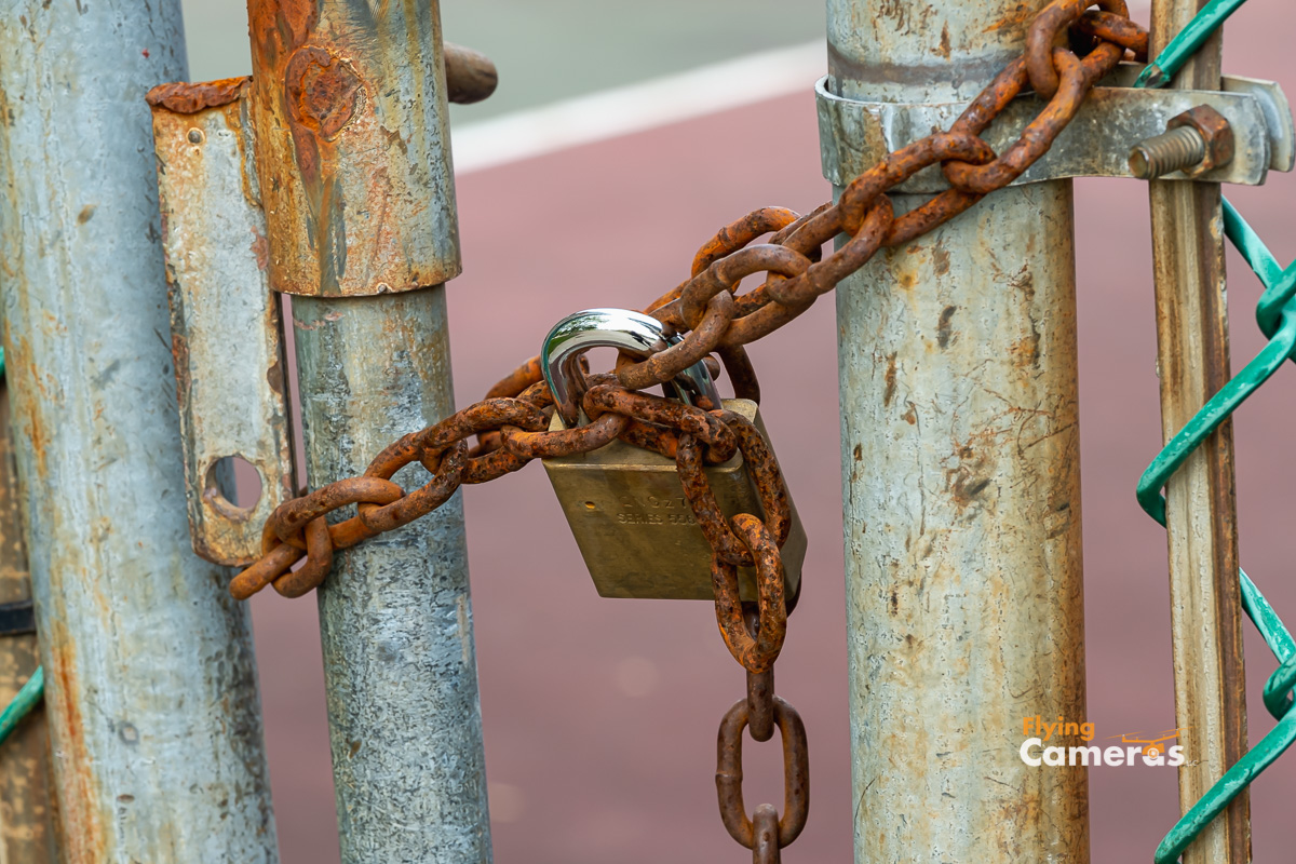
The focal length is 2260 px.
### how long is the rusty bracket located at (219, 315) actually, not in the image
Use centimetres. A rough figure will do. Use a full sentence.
Physically, the rusty bracket located at (219, 315) is about 13 centimeters in length.

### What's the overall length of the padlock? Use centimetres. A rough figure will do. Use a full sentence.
Tip to tip, the padlock measures about 8 centimeters.

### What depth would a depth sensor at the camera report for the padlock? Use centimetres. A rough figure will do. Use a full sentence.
Relative to the camera, the padlock sits at a depth of 56 centimeters.

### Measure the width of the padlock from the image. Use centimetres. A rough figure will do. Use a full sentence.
To fit around the padlock, the fingers should spread 5 centimeters.

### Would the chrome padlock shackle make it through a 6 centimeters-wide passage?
Yes

